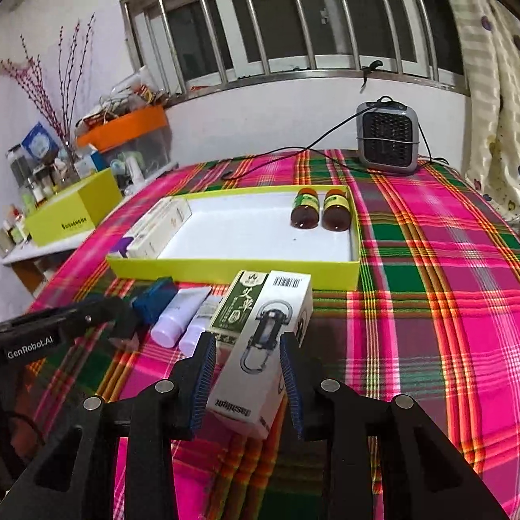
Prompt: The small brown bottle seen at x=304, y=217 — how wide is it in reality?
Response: 0.03 m

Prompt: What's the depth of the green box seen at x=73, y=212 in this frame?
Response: 0.44 m

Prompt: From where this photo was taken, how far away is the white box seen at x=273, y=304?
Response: 0.16 m

